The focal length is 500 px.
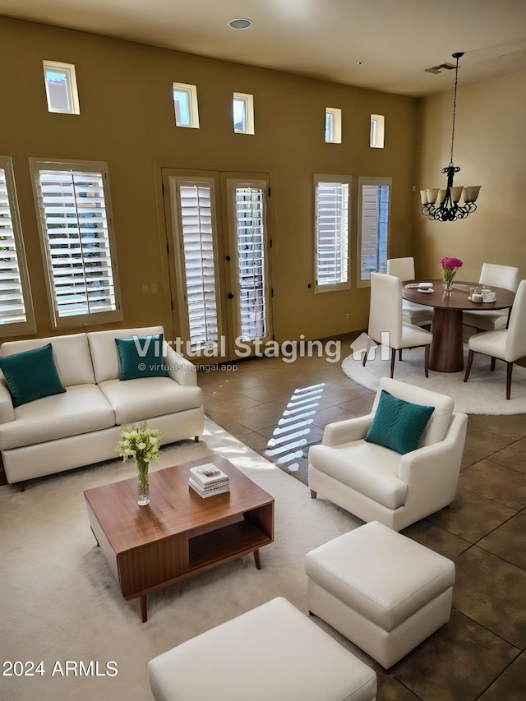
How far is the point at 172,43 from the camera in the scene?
17.2ft

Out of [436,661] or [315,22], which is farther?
[315,22]

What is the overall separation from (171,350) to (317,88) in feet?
14.4

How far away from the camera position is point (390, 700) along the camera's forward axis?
6.61ft

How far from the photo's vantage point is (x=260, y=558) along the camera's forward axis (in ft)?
9.37

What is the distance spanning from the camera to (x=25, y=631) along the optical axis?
242cm

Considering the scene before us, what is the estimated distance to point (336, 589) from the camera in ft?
7.28

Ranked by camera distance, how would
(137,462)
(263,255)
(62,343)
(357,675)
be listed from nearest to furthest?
(357,675), (137,462), (62,343), (263,255)

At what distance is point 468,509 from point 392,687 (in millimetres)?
1524

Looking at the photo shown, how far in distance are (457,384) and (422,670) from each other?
3880 millimetres

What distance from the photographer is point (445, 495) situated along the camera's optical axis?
10.4ft

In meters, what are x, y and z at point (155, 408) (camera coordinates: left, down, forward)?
(0.90, 0.48, 4.17)

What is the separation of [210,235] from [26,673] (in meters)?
4.83

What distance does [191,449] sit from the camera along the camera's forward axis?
14.2 feet

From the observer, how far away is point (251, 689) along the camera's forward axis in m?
1.63

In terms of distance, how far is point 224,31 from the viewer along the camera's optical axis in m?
4.92

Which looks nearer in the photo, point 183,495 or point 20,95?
point 183,495

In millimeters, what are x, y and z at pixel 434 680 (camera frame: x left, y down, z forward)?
(-725, 1398, 2104)

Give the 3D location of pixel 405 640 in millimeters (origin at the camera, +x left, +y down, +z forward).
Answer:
(-614, 1249, 2141)

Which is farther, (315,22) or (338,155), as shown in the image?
(338,155)

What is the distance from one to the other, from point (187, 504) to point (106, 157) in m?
3.99

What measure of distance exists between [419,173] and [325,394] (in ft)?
15.4

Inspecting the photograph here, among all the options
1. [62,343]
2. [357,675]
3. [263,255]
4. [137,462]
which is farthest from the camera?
[263,255]
